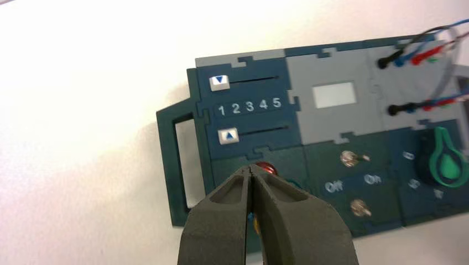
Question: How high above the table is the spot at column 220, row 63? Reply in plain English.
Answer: Its height is 8.7 centimeters.

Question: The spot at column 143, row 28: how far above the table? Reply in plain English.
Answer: It's 0.0 centimeters up.

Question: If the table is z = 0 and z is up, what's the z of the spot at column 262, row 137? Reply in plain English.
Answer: Its height is 8.7 centimeters.

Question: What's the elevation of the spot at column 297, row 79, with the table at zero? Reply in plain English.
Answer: Its height is 8.7 centimeters.

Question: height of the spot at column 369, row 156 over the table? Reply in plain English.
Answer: Its height is 8.7 centimeters.

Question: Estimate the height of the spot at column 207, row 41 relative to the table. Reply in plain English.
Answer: Its height is 0.0 centimeters.

